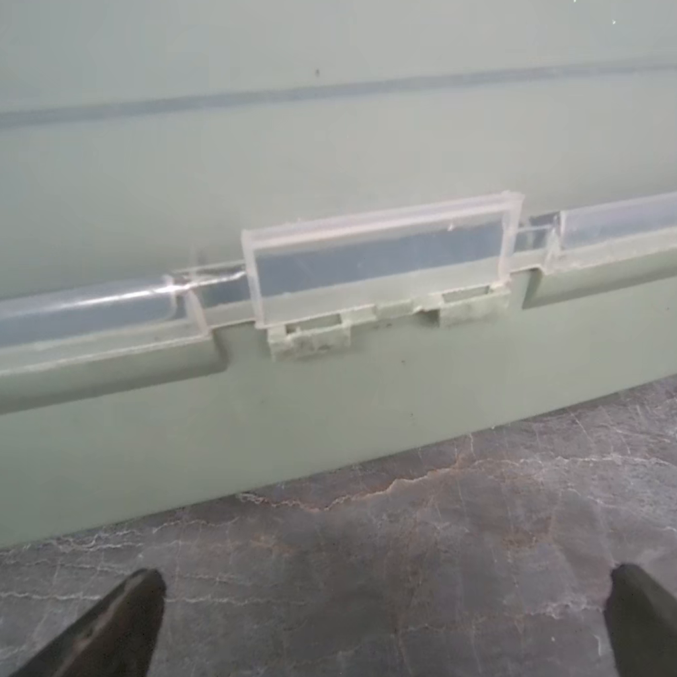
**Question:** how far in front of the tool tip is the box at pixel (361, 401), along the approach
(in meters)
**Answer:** 0.068 m

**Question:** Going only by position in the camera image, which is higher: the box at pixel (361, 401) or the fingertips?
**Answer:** the box at pixel (361, 401)

